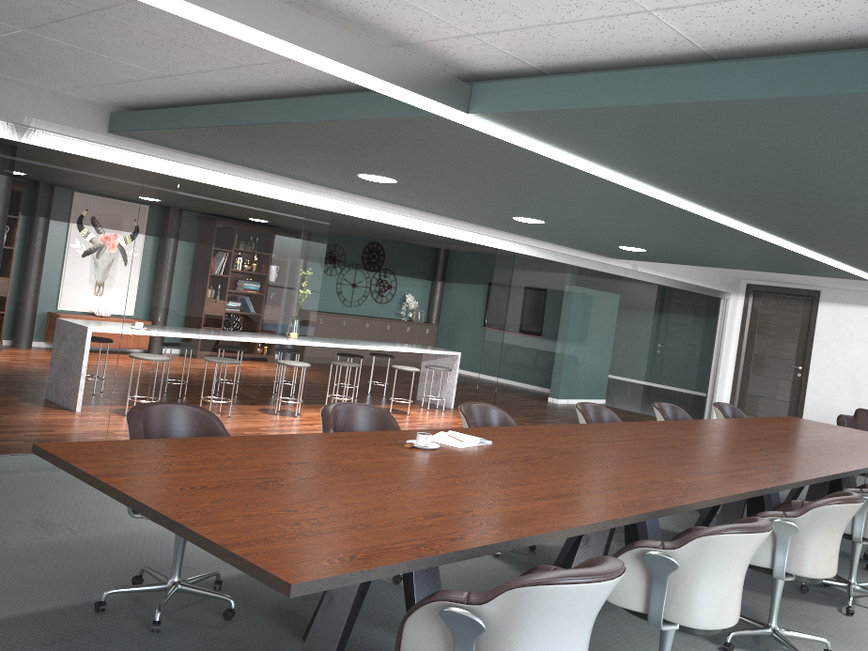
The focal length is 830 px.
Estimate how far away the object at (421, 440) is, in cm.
356.6
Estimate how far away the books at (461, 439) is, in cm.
382.1
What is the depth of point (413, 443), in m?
3.52
